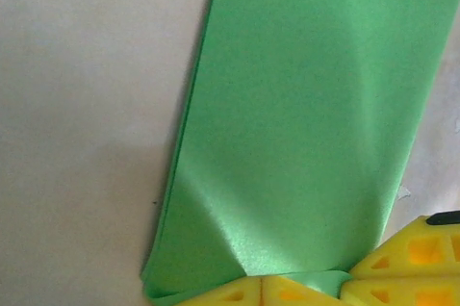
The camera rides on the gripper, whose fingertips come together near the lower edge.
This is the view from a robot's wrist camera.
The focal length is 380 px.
Question: Estimate the sideways and vertical offset of the green sheet at x=331, y=17 from the gripper's line of sight. Measure in centimeters. Just the number. Count right and up as positive.
Answer: [+1.6, +6.3]

Question: How far ahead along the tool axis is the green sheet at x=331, y=17 from the TCP, in centimeters? Just the number.
Answer: 2.1

